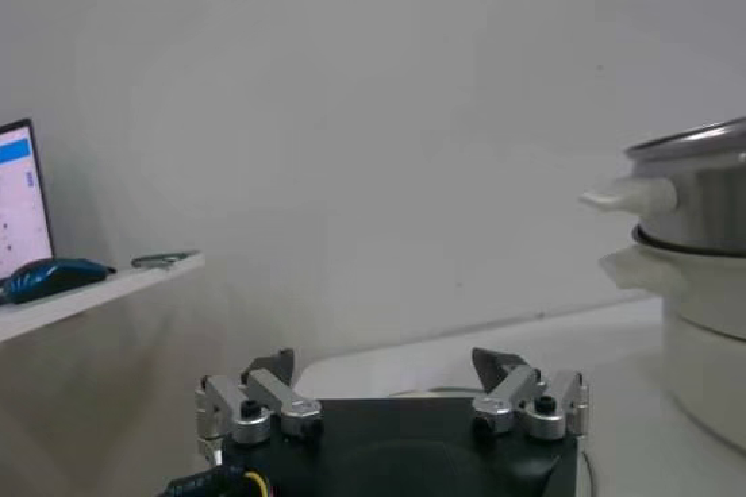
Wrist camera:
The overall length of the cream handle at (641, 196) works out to 6.9 cm.
